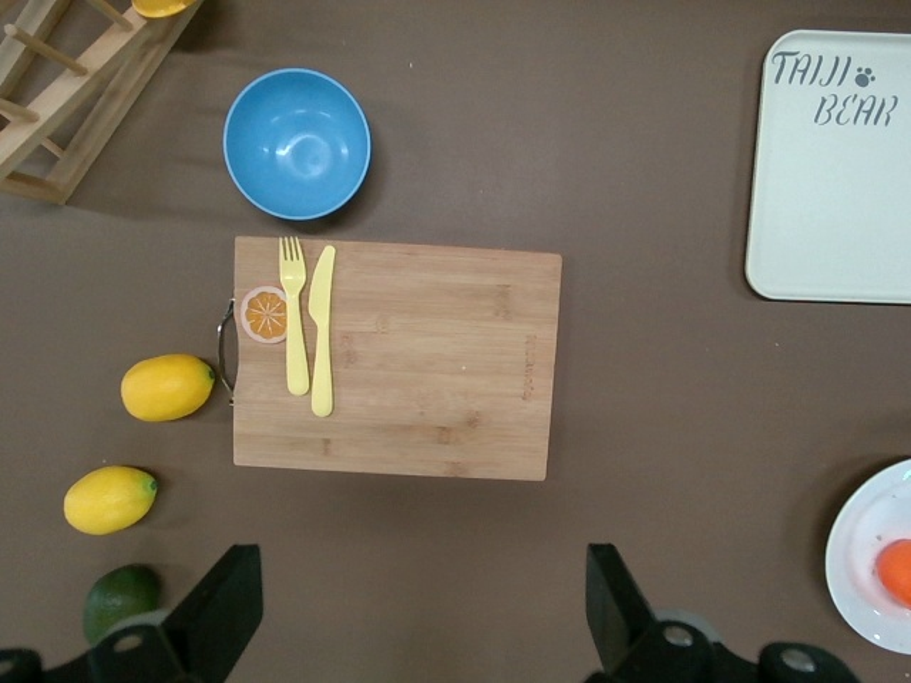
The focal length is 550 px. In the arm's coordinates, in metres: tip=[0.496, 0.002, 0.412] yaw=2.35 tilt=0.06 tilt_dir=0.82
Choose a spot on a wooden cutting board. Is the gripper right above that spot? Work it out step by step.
Wooden cutting board: at (444, 330)
Spot straight below the gripper: (449, 350)
Offset right in the picture ≈ -0.005 m
Offset up in the picture ≈ 0.020 m
Picture right, in the arm's axes = (cos(yaw), sin(yaw)) = (cos(2.35), sin(2.35)) = (-0.703, 0.711)
Picture up, in the arm's axes = (-sin(yaw), cos(yaw)) = (-0.711, -0.703)
Move = offset right × picture right + offset up × picture up = -0.005 × (-0.703, 0.711) + 0.020 × (-0.711, -0.703) = (-0.011, -0.018) m
New position = tip + move = (0.496, 0.002) + (-0.011, -0.018) = (0.485, -0.016) m
Length of the move = √((-0.011)² + (-0.018)²) = 0.021 m
Lined up (within 0.02 m)? 0.021 ≥ 0.02, so no
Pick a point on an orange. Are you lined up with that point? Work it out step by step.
Orange: at (264, 309)
Spot straight below the gripper: (449, 350)
Offset right in the picture ≈ -0.187 m
Offset up in the picture ≈ 0.047 m
Picture right, in the arm's axes = (cos(yaw), sin(yaw)) = (cos(2.35), sin(2.35)) = (-0.703, 0.711)
Picture up, in the arm's axes = (-sin(yaw), cos(yaw)) = (-0.711, -0.703)
Move = offset right × picture right + offset up × picture up = -0.187 × (-0.703, 0.711) + 0.047 × (-0.711, -0.703) = (0.098, -0.166) m
New position = tip + move = (0.496, 0.002) + (0.098, -0.166) = (0.594, -0.164) m
Length of the move = √(0.098² + (-0.166)²) = 0.193 m
Lined up (within 0.02 m)? 0.193 ≥ 0.02, so no
